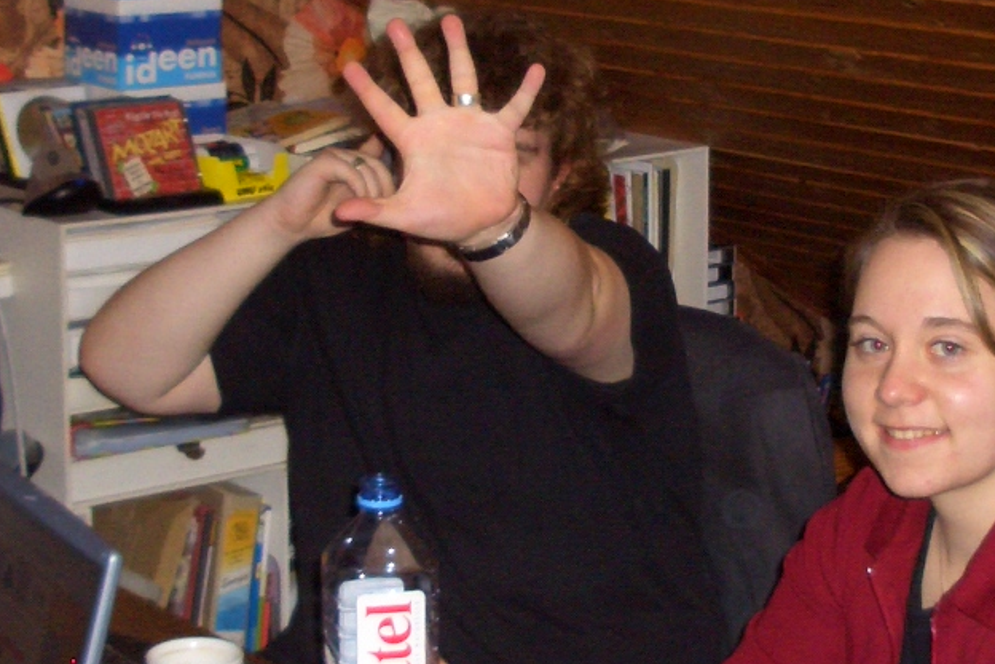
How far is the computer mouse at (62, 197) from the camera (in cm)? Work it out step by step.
Opposite edges: (27, 194), (102, 194)
Real size ≈ 8.4 cm
Size in pixels = 102 - 27 = 75 px
Focal length ≈ 2580 px
Depth = focal length * real size / size in pixels = 2580 * 8.4 / 75 = 289.0 cm
